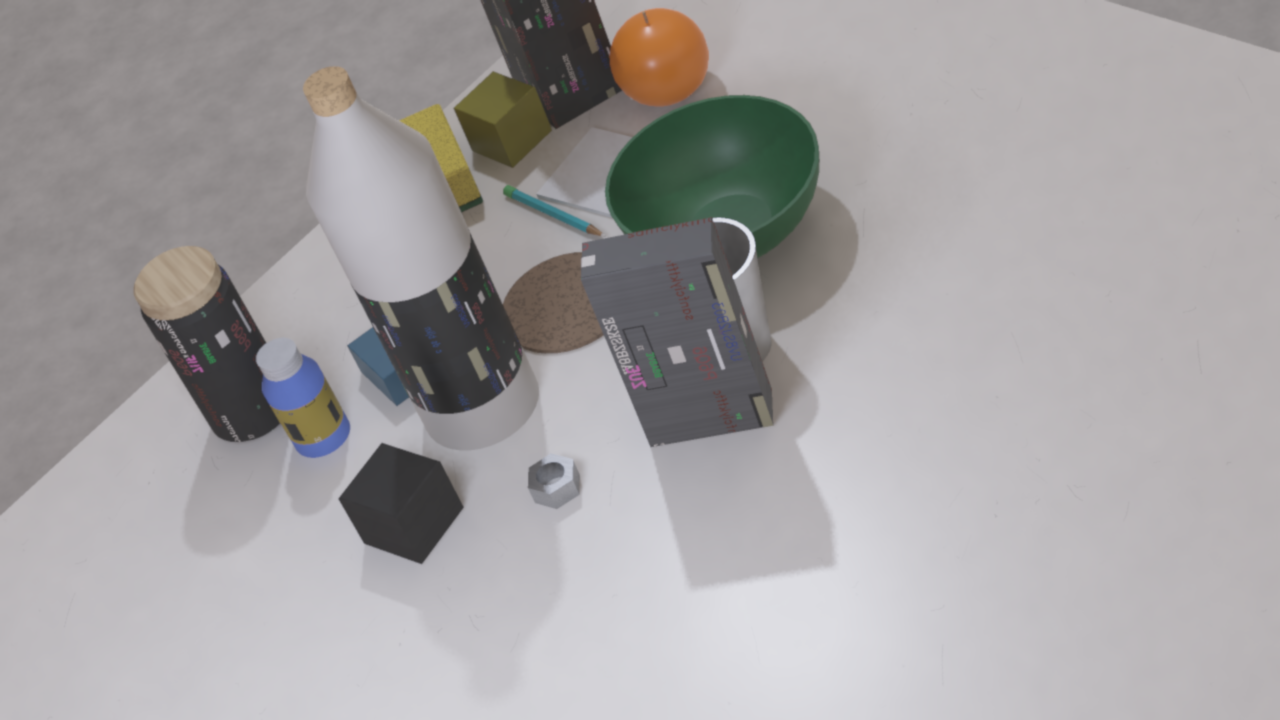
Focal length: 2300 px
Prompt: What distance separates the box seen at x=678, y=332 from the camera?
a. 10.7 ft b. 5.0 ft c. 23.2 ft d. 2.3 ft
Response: b

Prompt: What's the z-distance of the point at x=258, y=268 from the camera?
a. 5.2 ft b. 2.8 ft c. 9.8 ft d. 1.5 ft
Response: c

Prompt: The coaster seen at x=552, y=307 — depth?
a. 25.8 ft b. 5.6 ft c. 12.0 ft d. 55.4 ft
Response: b

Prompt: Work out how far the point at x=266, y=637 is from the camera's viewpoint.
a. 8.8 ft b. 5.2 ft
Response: b

